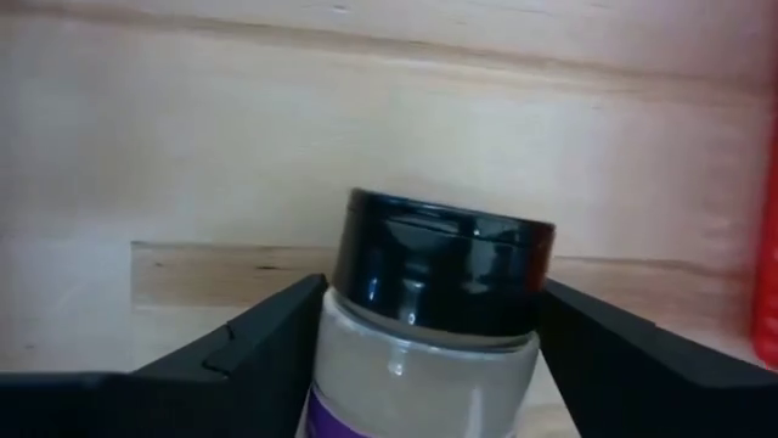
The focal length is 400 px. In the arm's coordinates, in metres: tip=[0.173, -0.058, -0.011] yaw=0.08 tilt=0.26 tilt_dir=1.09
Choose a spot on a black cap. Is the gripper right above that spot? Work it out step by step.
Black cap: at (440, 268)
Going straight down, the gripper lands at: (428, 291)
Gap right in the picture: about -0.005 m, ignoring height (the point only appears right of the landing spot because of the viewpoint)
Gap up in the picture: about 0.013 m
Picture right, in the arm's axes = (cos(yaw), sin(yaw)) = (cos(0.08), sin(0.08)) = (0.997, 0.080)
Picture up, in the arm's axes = (-sin(yaw), cos(yaw)) = (-0.080, 0.997)
Move = gap right * picture right + gap up * picture up = -0.005 * (0.997, 0.080) + 0.013 * (-0.080, 0.997) = (-0.006, 0.013) m
Target = tip + move = (0.173, -0.058) + (-0.006, 0.013) = (0.167, -0.045) m
Distance to move = sqrt((-0.006)^2 + 0.013^2) = 0.014 m
Lined up (within 0.02 m)? 0.014 < 0.02, so yes
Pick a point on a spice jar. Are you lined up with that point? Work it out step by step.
Spice jar: at (427, 353)
Going straight down, the gripper lands at: (428, 291)
Gap right in the picture: about -0.008 m
Gap up in the picture: about -0.002 m
Picture right, in the arm's axes = (cos(yaw), sin(yaw)) = (cos(0.08), sin(0.08)) = (0.997, 0.080)
Picture up, in the arm's axes = (-sin(yaw), cos(yaw)) = (-0.080, 0.997)
Move = gap right * picture right + gap up * picture up = -0.008 * (0.997, 0.080) + (-0.002) * (-0.080, 0.997) = (-0.008, -0.003) m
Target = tip + move = (0.173, -0.058) + (-0.008, -0.003) = (0.165, -0.061) m
Distance to move = sqrt((-0.008)^2 + (-0.003)^2) = 0.009 m
Lined up (within 0.02 m)? 0.009 < 0.02, so yes
